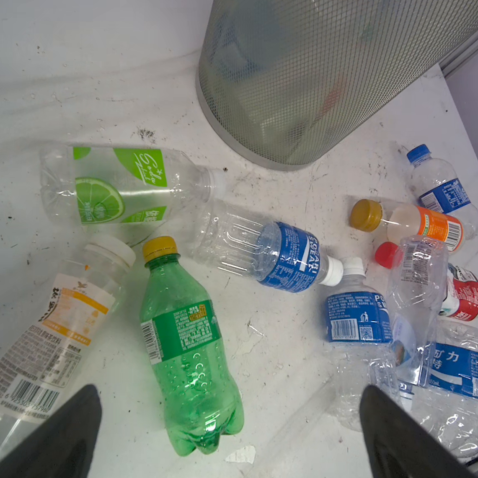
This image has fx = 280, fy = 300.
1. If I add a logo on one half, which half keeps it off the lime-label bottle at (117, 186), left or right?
right
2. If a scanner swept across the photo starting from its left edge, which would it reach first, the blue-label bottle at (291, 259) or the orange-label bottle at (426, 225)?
the blue-label bottle
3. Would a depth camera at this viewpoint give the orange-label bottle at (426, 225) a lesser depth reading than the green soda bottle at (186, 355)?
no
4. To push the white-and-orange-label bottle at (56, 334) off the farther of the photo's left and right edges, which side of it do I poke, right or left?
left
